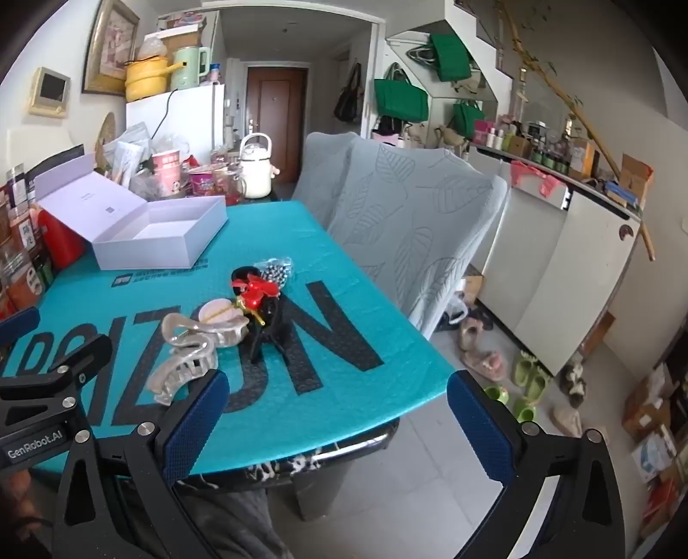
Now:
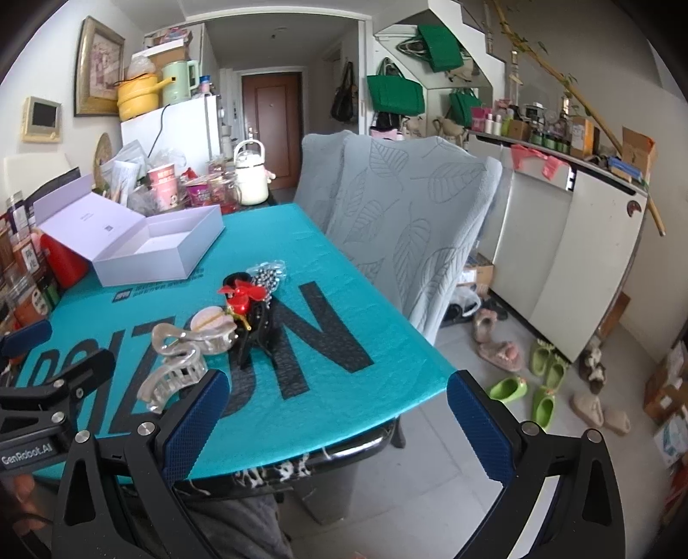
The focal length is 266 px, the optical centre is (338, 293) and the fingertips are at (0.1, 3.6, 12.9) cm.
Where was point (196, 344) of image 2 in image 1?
[208, 336]
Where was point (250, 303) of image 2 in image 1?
[263, 299]
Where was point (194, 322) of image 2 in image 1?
[202, 314]
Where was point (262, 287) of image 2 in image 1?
[274, 283]
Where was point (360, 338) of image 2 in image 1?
[369, 338]
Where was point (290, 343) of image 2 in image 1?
[300, 340]
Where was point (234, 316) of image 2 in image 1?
[245, 310]
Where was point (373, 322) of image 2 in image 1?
[380, 324]
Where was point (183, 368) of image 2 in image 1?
[195, 359]
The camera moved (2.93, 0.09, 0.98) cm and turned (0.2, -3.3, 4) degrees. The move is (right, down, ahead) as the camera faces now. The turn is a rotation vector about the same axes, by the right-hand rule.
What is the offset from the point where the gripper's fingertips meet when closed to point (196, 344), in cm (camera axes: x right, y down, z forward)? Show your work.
Match in image 1: (208, 336)
Lens distortion: too large to triangulate
Estimated depth ≈ 22.9 cm
Right of the camera ≈ -13.8 cm
Down from the camera ≈ 5.0 cm
Offset = (right, down, depth) - fingertips = (-13.8, 5.0, 22.9) - (0.1, 3.6, 12.9) = (-13.9, 1.4, 10.0) cm
Between the fingers? no
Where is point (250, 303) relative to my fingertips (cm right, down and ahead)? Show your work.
Match in image 1: (263, 299)
Lens distortion: small
Corrected for the turn = (263, 299) rotated by (-0.2, 3.3, -4) degrees = (280, 304)
Shift in x = 280 - 250 = 30 px
Pixels from centre = 280 - 338 = -58 px
Depth = (focal length * move right - pixels from centre * move ahead) / shift = (266 * 2.93 - (-58) * 0.98) / 30 = (779.38 - (-56.84)) / 30 = 836.22 / 30 = 27.9 cm
Right of the camera ≈ -9.5 cm
Down from the camera ≈ 1.1 cm
Offset = (right, down, depth) - fingertips = (-9.5, 1.1, 27.9) - (0.1, 3.6, 12.9) = (-9.6, -2.5, 15.0) cm
Between the fingers? no
